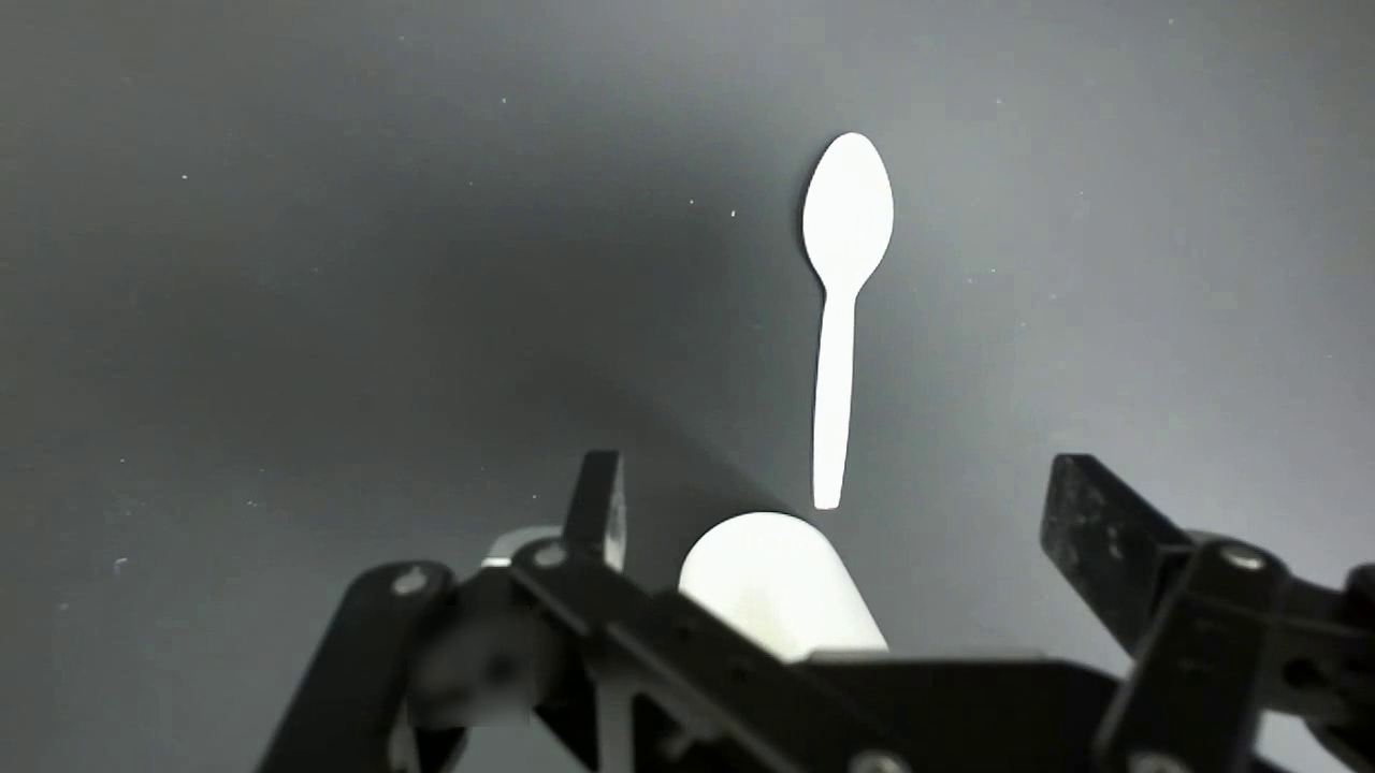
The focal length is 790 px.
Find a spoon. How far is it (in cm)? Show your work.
Position in the image: (845, 230)
Edge pixels: (847, 133), (847, 454)
Size in the image = 454 − 133 = 321 px
Physical size ≈ 12.2 cm
Depth = focal length × physical size ÷ size in the image = 790 × 12.2 ÷ 321 = 30.0 cm
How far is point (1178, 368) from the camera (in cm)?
31.0
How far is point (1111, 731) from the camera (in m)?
0.07
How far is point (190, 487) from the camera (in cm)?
30.7
